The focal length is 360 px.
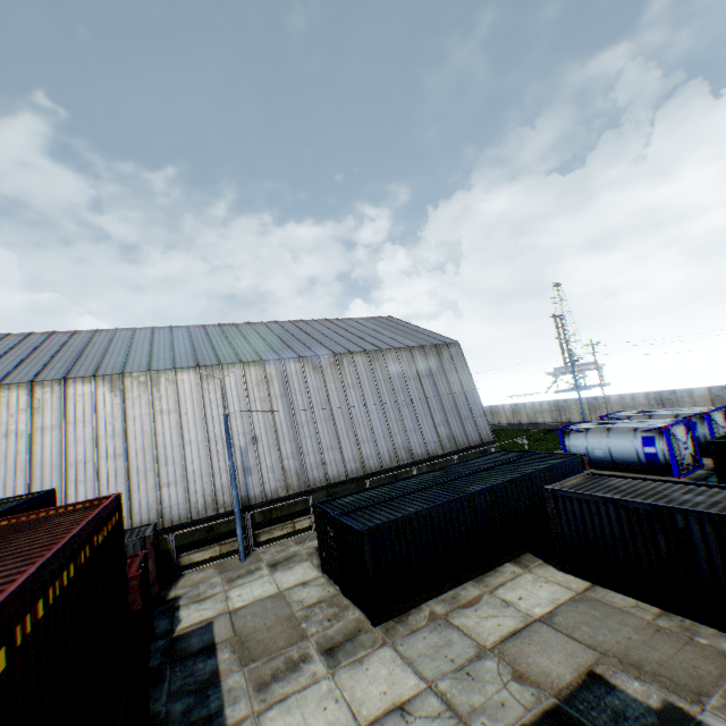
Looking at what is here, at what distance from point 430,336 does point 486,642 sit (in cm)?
2857

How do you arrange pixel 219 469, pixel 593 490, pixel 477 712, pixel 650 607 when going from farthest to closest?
pixel 219 469 > pixel 593 490 > pixel 650 607 > pixel 477 712

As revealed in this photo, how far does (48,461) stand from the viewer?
64.7 feet

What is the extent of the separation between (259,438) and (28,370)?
47.7ft

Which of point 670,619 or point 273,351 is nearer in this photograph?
point 670,619

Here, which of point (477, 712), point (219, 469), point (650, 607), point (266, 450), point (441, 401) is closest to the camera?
point (477, 712)

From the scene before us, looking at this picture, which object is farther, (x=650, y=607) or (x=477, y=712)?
(x=650, y=607)

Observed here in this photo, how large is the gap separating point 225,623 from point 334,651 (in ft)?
16.5

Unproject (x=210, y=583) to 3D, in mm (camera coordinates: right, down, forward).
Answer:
(-7158, 10352, 17031)

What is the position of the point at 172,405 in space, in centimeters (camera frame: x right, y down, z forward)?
(-1215, 272, 2320)

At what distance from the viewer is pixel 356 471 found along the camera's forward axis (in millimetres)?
26219

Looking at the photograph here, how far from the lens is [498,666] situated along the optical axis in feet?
30.4

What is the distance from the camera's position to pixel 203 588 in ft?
54.6

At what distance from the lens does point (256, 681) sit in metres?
10.2

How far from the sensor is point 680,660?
854 cm

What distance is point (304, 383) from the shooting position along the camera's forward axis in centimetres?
2728

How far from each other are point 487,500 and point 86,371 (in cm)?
2427

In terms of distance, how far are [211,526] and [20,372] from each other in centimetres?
1489

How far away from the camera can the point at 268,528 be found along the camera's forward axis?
22484 millimetres

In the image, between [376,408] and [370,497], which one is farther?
[376,408]

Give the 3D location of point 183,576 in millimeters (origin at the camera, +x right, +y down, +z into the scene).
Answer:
(-9094, 10815, 18359)

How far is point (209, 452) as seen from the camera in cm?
2297

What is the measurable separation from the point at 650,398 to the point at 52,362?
50.7 m
